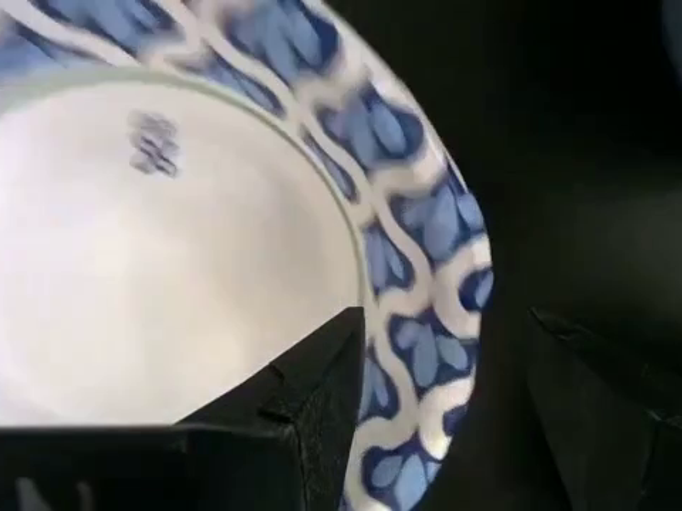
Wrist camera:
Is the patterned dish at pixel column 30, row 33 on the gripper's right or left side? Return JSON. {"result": "left"}
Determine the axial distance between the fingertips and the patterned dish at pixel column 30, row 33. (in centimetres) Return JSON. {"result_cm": 3.4}
